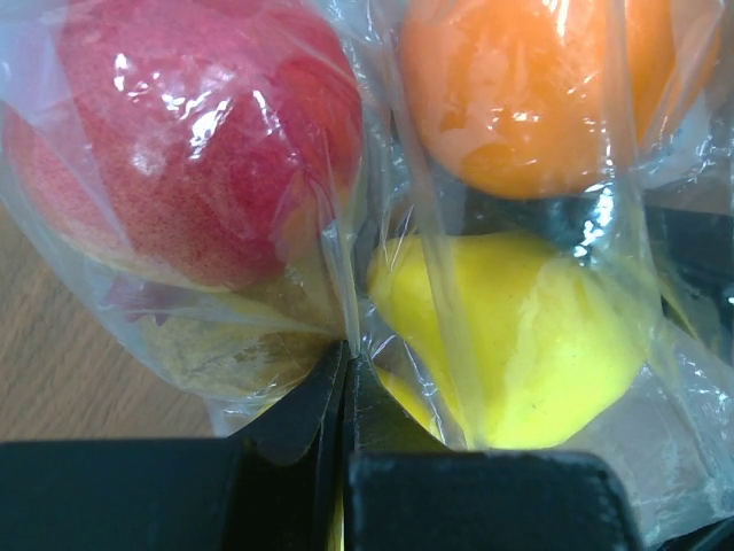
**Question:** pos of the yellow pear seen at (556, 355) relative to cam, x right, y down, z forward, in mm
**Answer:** (56, 23, 137)

